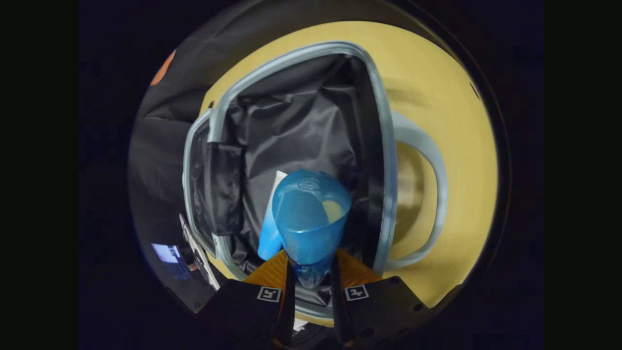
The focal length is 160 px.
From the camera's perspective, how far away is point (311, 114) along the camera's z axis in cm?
17.8

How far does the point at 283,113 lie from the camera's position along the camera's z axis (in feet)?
0.653

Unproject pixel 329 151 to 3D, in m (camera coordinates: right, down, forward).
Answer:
(0.022, -0.049, 0.175)

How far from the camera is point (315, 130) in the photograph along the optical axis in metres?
0.179

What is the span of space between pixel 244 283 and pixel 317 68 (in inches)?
10.09

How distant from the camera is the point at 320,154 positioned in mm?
180

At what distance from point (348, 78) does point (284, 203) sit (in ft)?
0.599

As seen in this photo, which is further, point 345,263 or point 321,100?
point 321,100

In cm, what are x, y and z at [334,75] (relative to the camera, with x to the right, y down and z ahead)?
(3.2, -16.5, 15.1)

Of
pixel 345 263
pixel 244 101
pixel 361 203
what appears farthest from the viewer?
pixel 244 101

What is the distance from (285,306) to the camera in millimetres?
63

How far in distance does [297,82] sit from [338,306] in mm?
263

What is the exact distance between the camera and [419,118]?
0.163 metres

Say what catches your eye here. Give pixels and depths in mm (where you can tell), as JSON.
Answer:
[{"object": "blue-white tube", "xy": [268, 234]}, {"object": "open pale-blue lined suitcase", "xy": [384, 160]}, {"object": "translucent blue bottle", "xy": [311, 218], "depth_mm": 70}]

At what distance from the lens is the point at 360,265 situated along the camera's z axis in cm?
10.3

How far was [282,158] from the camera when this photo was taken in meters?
0.205

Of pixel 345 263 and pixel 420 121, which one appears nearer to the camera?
pixel 345 263
